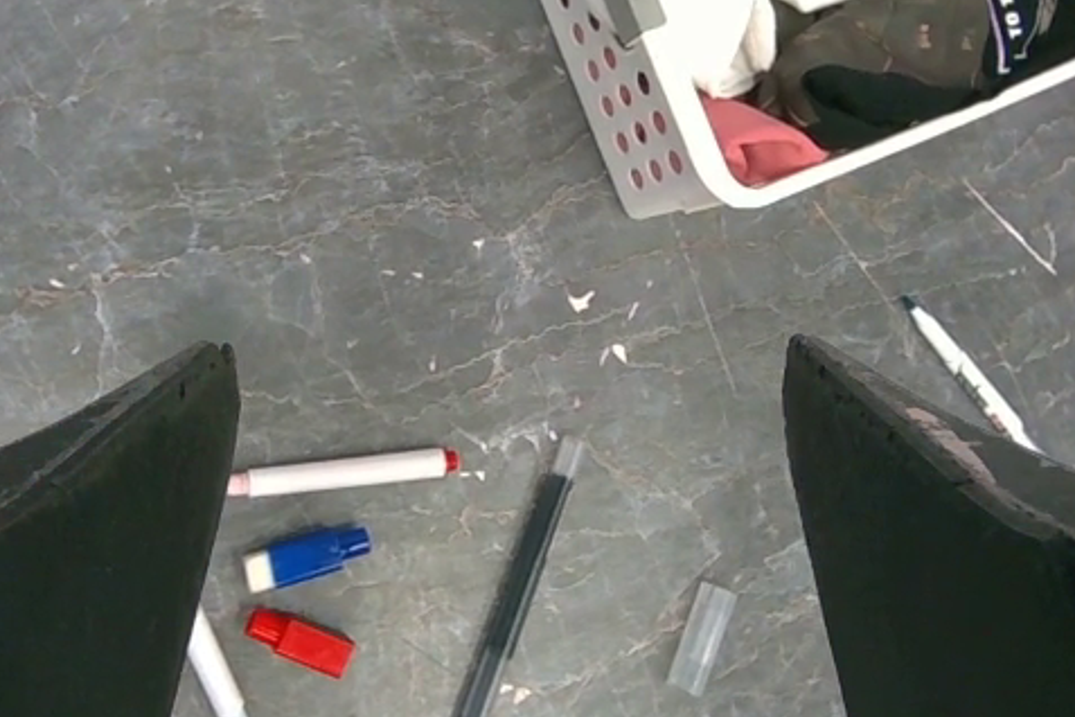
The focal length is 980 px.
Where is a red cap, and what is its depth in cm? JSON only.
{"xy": [303, 643], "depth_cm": 31.0}
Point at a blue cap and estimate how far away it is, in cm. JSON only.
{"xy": [316, 553], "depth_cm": 31.6}
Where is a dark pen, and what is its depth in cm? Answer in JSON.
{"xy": [555, 488], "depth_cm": 35.6}
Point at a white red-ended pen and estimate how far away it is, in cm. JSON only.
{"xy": [409, 465], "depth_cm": 33.4}
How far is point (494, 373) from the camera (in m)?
0.359
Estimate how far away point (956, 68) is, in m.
0.358
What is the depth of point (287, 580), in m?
0.312
